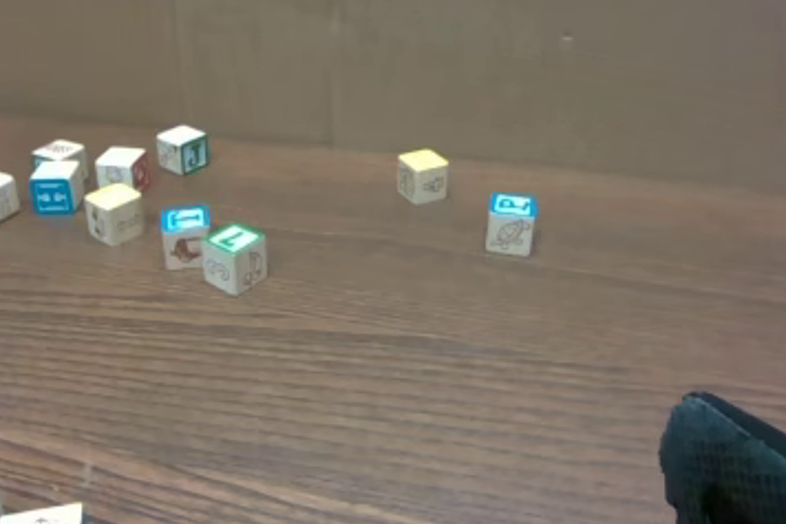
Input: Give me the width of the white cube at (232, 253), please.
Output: 0.038 m
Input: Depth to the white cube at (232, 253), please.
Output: 0.435 m
